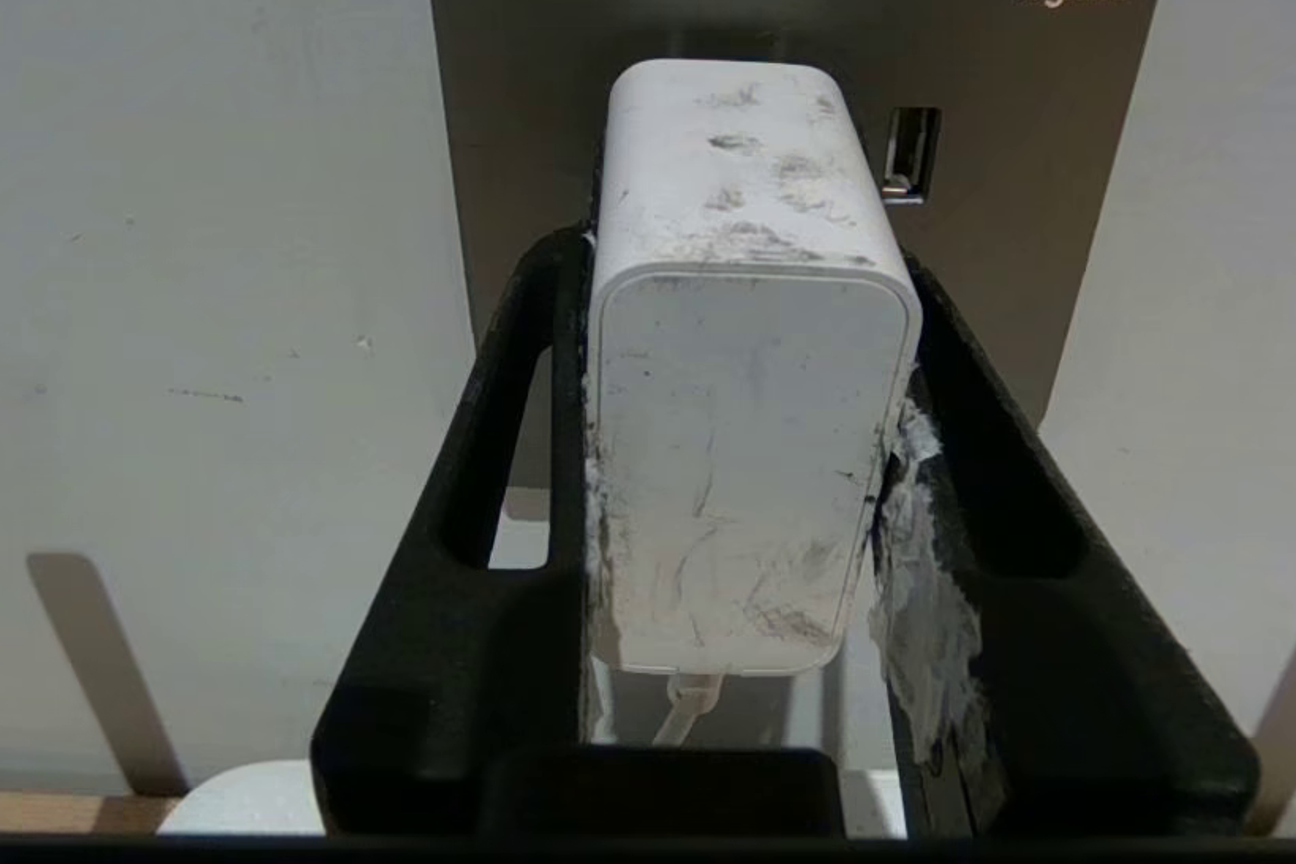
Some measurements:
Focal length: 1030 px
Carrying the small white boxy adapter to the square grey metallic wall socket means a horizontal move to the right in the frame.
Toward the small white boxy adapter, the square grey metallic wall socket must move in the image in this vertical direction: down.
